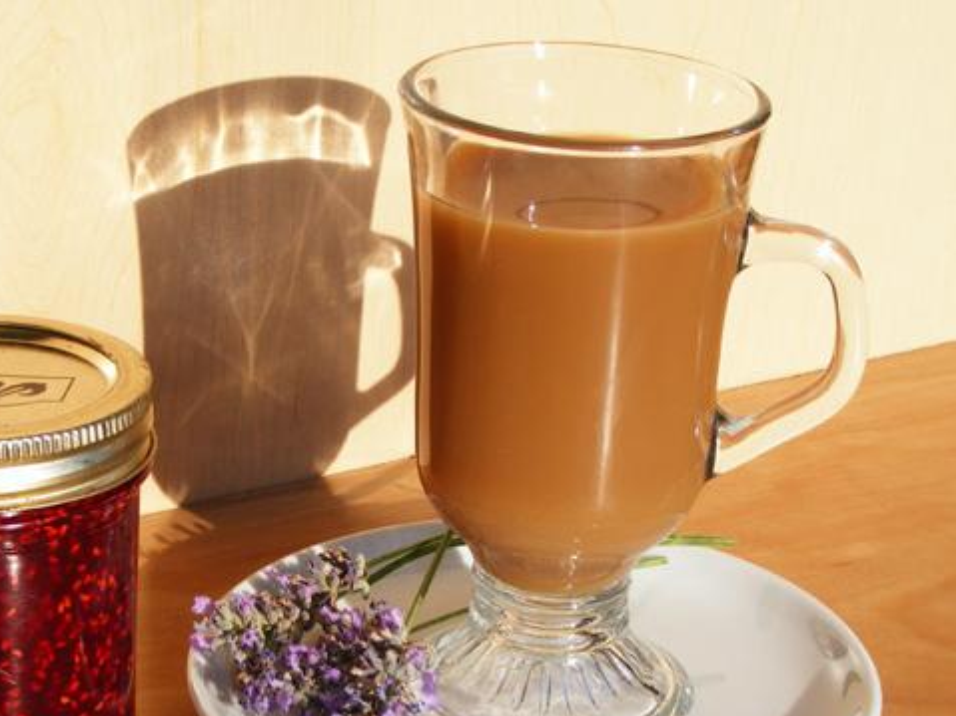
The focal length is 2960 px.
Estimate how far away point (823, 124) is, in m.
0.809
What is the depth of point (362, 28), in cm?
71.3
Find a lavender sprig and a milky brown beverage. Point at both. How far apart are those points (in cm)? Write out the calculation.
Lavender sprig: pixel (346, 659), depth: about 62.8 cm
Milky brown beverage: pixel (571, 356), depth: about 61.8 cm
Offset across the image: about 7.9 cm
Depth offset = 62.8 - 61.8 = 1.0 cm
Straight-line distance = sqrt(offset across the image^2 + depth offset^2) = sqrt(7.9^2 + 1.0^2) = 8.0 cm
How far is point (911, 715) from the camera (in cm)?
66.1
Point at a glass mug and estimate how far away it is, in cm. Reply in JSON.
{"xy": [585, 361], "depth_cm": 61.9}
